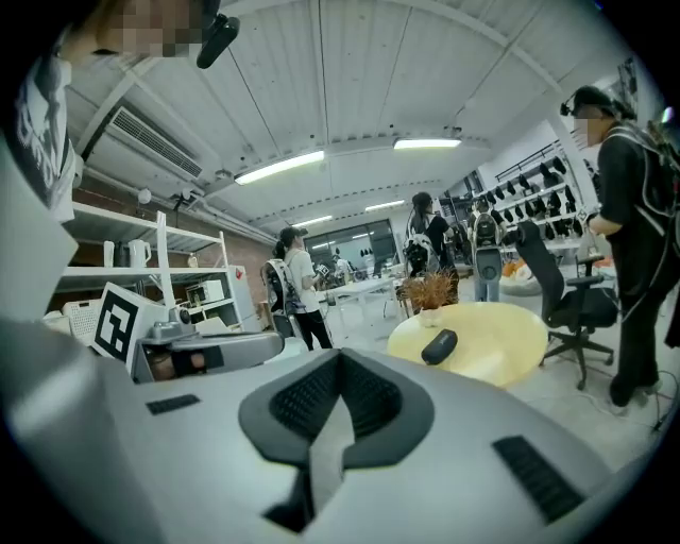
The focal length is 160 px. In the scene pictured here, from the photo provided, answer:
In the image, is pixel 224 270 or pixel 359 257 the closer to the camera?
pixel 224 270

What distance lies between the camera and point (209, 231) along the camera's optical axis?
2.523 metres

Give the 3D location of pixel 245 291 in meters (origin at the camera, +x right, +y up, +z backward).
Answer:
(-1.532, -0.380, -2.388)

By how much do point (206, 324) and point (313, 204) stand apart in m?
3.641

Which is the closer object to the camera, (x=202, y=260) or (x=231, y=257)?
(x=202, y=260)

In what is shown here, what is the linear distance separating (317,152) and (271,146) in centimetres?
70.9

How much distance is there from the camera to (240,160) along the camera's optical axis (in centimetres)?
183.5

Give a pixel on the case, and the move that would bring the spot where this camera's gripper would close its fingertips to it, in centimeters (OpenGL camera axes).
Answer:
(437,345), offset (29.1, -17.3, -29.1)

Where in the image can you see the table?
(488, 341)

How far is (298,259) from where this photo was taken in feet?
4.342

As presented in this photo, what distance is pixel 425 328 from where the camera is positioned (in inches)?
24.25

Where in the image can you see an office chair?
(567, 299)

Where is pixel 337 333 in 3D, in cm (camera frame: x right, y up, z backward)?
(-4.0, -108.6, -257.6)

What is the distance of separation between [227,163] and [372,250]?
12.828ft

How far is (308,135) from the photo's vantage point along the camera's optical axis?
70.24 inches

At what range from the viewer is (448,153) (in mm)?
2599

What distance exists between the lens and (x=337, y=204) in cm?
406.9

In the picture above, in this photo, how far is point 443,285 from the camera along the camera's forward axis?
1.888 ft

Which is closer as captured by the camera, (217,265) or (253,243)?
(217,265)

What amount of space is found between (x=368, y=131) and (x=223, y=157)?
207.4 centimetres
